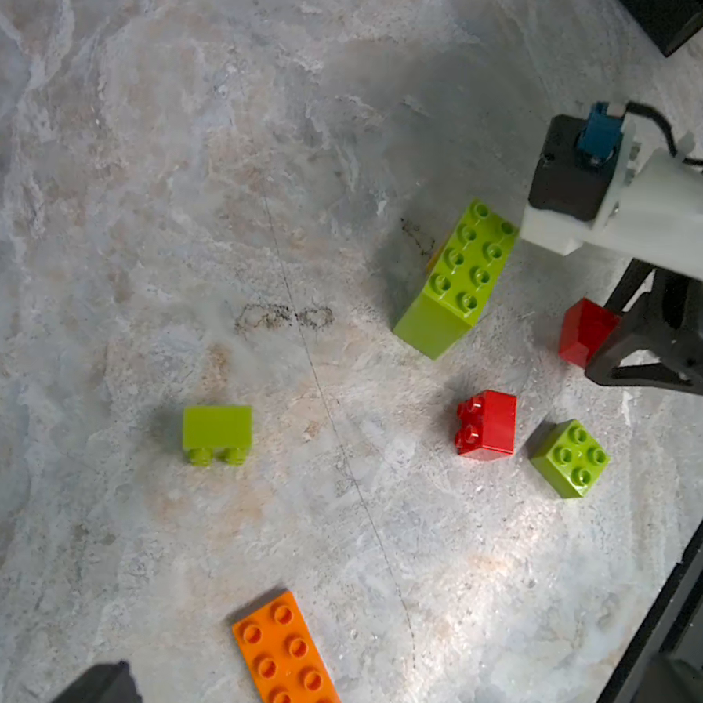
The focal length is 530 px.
The small lime brick located at (570,459) is roughly 3.7 centimeters across.
The small red studded plastic brick located at (486,417) has a depth from the camera of 29.1 centimeters.
Ranking the orange brick located at (272,635) and the small lime brick located at (570,459) by depth, the farther comes out as the small lime brick.
